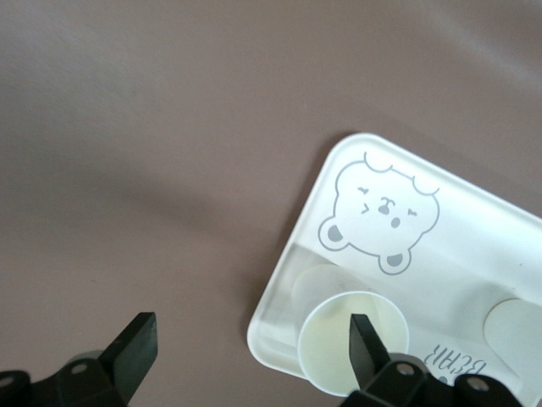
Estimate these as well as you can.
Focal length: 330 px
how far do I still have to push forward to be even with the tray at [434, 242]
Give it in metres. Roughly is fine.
That'd be 0.14 m.

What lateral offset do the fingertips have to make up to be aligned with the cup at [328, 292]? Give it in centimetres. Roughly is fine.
That's 5 cm right.

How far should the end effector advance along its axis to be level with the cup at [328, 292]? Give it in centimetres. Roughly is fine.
Around 5 cm to go.

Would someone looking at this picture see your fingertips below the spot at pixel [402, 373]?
No.

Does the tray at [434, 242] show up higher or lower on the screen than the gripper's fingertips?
In the image, the tray at [434, 242] appears higher than the gripper's fingertips.

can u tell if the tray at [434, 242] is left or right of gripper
Right, as far as I can tell.

